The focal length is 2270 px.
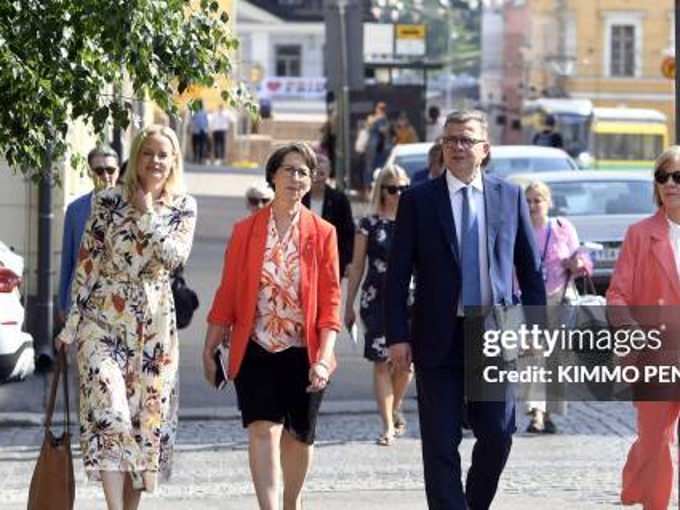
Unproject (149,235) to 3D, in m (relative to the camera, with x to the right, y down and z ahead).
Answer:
(-0.74, -0.07, 8.83)

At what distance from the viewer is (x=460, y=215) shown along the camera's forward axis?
28.6 feet

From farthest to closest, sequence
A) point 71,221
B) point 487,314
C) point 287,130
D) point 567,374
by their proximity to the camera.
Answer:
1. point 287,130
2. point 71,221
3. point 567,374
4. point 487,314

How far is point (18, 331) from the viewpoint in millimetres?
14350

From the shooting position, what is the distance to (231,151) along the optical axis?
62.0 metres

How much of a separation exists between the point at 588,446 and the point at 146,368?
4873 mm

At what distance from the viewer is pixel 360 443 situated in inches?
533

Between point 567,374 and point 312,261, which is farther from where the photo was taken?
point 567,374

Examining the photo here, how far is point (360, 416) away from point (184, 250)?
627 centimetres

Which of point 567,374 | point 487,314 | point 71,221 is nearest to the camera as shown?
point 487,314

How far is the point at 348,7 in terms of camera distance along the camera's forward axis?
29.0 metres

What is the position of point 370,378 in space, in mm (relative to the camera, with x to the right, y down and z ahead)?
(230, 932, 17177)

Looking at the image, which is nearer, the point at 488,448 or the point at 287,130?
the point at 488,448

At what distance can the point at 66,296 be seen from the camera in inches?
499

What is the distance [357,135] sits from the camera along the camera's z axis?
42.2m

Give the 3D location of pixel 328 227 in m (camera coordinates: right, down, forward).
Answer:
(-0.05, -0.11, 9.17)

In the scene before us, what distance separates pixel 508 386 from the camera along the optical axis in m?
8.74

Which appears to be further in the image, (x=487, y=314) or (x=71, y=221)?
(x=71, y=221)

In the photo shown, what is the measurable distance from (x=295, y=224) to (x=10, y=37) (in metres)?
1.34

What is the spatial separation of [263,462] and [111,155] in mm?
4484

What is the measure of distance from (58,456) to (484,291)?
5.75 ft

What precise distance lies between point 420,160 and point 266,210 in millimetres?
16170

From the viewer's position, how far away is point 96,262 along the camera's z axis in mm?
8884
